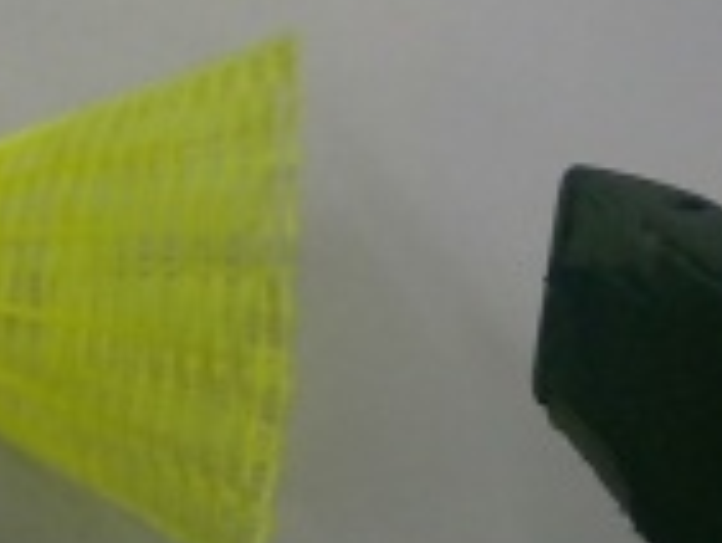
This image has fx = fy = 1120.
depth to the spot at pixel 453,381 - 0.18 m
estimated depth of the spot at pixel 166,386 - 0.11 m
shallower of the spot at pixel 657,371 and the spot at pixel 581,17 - the spot at pixel 657,371
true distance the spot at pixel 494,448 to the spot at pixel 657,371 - 0.08 m
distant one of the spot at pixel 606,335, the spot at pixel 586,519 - the spot at pixel 586,519
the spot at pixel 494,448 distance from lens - 0.17 m
